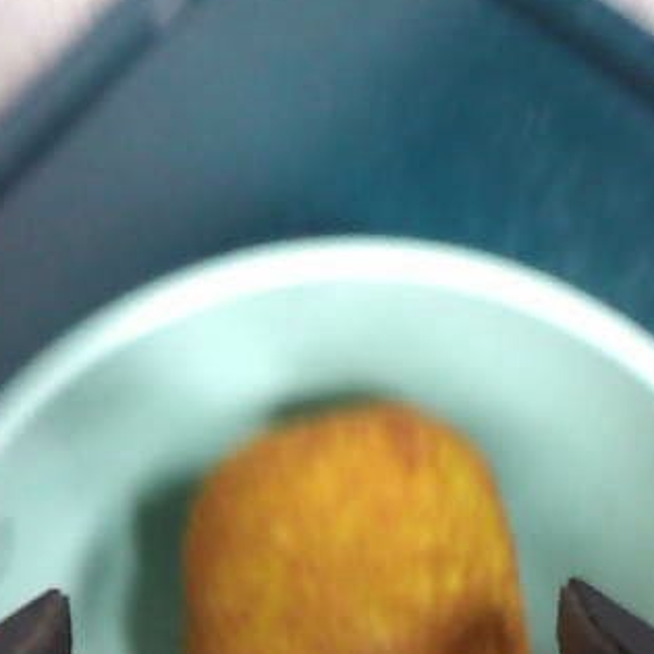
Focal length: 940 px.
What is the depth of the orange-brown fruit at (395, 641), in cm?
14.0
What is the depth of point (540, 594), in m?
0.17
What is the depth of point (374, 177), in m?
0.19
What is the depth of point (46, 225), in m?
0.19
